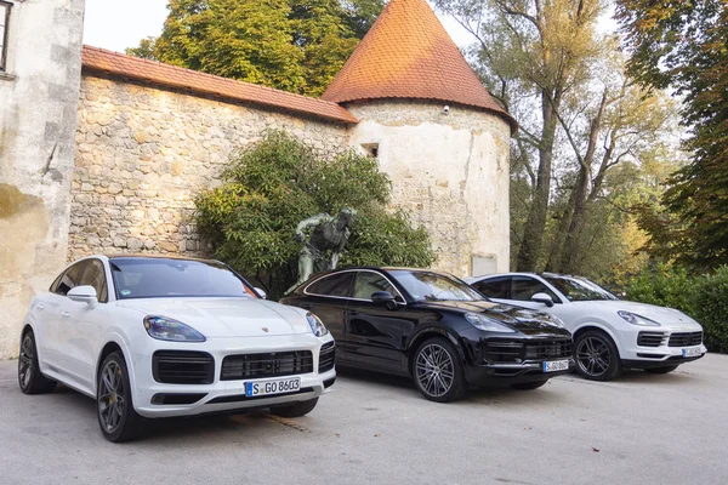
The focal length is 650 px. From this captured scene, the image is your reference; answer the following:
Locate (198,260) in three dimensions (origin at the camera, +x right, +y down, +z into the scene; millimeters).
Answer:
(-1745, 185, 6809)

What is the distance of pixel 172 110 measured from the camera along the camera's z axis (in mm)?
15656

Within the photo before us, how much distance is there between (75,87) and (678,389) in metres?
10.8

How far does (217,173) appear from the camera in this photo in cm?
1642

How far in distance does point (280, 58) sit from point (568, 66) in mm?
11757

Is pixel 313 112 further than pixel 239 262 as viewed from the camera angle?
Yes

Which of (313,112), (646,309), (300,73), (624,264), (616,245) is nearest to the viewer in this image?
(646,309)

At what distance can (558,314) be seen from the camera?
9594 millimetres

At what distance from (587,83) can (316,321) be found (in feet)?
83.9

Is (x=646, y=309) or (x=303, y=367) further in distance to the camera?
(x=646, y=309)

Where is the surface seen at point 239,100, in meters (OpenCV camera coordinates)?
(-3.23, -3.70, 16.78)

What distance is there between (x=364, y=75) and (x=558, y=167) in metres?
14.0

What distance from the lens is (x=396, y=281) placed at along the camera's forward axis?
27.1 feet

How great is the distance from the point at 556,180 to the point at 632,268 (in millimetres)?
21045

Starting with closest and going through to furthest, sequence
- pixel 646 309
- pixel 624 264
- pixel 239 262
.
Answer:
pixel 646 309
pixel 239 262
pixel 624 264

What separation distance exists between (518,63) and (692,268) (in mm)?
12131

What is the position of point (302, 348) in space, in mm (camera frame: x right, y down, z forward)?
(-508, 881, 5359)

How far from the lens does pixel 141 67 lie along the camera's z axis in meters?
15.2

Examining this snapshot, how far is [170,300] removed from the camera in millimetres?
5688

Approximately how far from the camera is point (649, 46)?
20.3 meters

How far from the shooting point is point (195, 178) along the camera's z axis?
52.6 ft

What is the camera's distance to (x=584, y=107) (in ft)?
96.9

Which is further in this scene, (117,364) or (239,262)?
(239,262)
